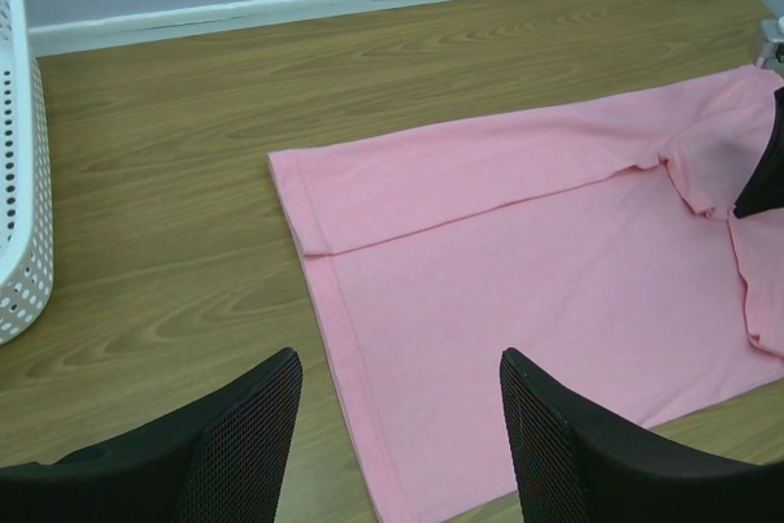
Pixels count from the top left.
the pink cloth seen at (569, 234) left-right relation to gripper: Right
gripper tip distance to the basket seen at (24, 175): 0.312 m
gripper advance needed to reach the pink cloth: 0.263 m
